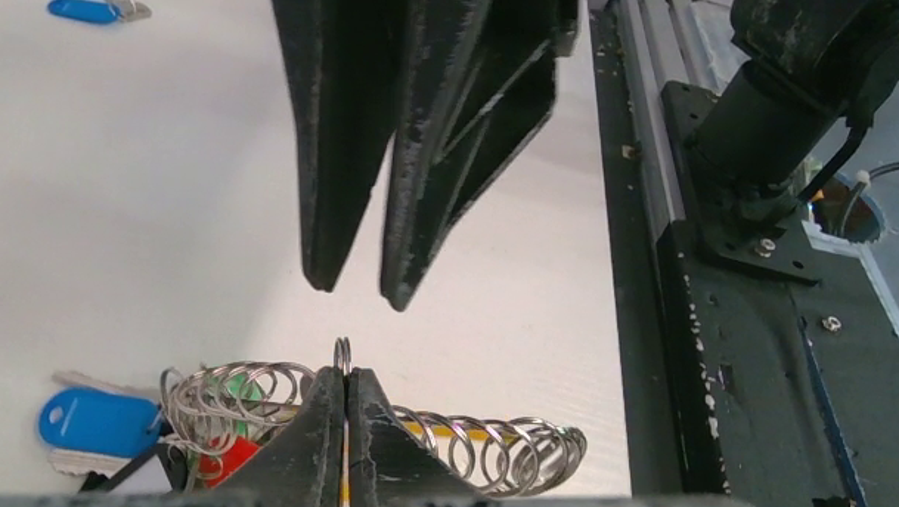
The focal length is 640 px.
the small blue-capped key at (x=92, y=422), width 2.2 centimeters
